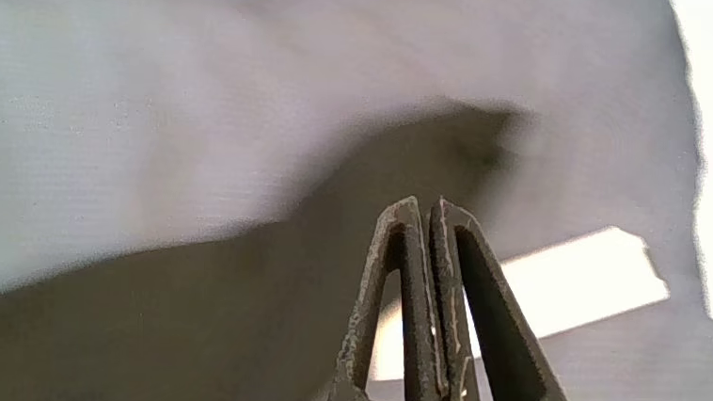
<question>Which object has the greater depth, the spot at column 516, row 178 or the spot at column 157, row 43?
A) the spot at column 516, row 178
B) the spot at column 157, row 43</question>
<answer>B</answer>
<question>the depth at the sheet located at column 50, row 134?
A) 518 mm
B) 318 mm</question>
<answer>A</answer>
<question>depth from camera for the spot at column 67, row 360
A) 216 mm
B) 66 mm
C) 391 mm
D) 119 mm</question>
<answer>C</answer>
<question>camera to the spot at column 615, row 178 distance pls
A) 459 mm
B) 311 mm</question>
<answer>A</answer>
